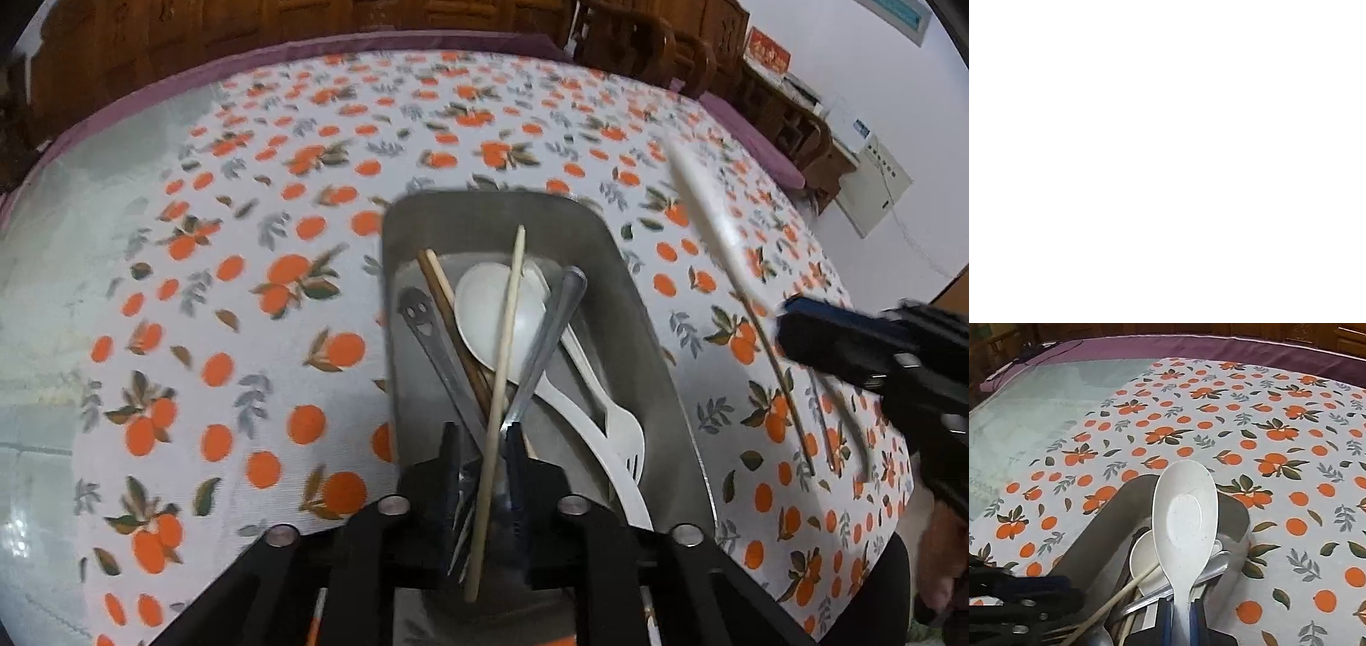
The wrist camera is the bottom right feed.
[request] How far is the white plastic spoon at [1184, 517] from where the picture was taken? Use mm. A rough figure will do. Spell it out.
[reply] one hundred forty-six millimetres
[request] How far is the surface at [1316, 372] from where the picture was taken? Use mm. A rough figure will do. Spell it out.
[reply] eight hundred eight millimetres
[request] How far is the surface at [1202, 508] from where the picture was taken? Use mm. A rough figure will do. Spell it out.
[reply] one hundred forty-six millimetres
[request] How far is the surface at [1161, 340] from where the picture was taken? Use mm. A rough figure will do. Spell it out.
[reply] one thousand two hundred millimetres
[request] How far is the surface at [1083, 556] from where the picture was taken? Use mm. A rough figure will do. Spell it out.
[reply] two hundred fifty-two millimetres
